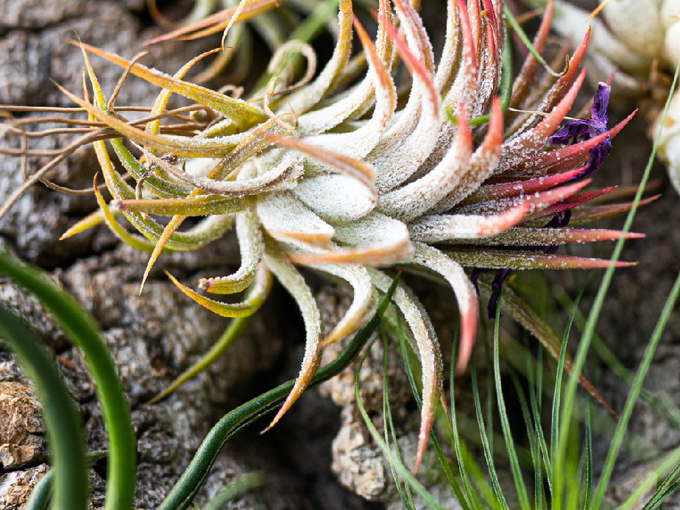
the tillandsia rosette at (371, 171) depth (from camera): 13.5 cm
